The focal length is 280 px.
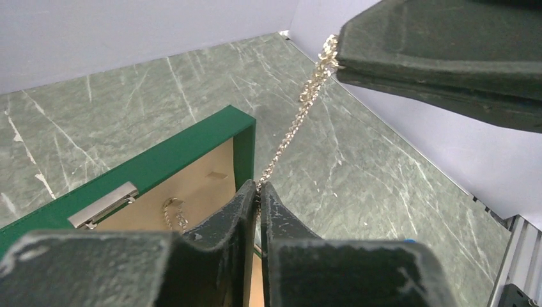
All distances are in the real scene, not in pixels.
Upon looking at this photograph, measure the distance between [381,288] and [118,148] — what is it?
1.470 ft

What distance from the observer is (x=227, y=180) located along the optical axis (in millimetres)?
255

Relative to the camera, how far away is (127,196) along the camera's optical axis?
0.471 ft

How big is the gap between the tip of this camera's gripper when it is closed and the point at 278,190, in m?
0.299

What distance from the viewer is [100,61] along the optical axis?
474 mm

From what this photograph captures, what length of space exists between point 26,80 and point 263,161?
1.267 feet

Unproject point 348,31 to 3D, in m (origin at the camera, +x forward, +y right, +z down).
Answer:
(0.078, 0.022, -0.035)

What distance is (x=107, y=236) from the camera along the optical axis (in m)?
0.035

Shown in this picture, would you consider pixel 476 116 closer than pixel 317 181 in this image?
Yes

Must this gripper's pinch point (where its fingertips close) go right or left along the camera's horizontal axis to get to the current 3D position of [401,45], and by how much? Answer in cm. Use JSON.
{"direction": "right", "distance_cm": 4.2}

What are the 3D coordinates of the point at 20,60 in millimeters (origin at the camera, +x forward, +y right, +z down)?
(396, -363, -137)

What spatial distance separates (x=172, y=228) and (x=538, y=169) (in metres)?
0.659

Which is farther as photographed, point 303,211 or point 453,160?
point 453,160

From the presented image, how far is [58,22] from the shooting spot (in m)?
0.396

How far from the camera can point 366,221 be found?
457 mm

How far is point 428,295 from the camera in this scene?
0.099ft

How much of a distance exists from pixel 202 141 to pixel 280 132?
347 mm

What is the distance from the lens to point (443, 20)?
2.92 inches

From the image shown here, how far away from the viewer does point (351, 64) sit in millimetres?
80

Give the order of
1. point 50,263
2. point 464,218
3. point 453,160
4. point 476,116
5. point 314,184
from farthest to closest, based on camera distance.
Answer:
point 453,160, point 464,218, point 314,184, point 476,116, point 50,263

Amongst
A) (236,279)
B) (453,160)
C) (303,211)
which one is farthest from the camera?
(453,160)

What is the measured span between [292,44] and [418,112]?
1.191 ft

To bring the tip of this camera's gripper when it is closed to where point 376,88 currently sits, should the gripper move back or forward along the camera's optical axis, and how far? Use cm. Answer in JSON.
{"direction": "back", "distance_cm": 5.9}

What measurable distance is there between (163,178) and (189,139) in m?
0.035

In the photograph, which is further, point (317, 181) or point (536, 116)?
point (317, 181)

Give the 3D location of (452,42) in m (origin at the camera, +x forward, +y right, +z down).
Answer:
(0.073, 0.049, -0.030)

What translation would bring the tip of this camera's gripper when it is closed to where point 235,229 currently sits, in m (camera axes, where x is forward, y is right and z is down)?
(-0.067, -0.004, 0.005)
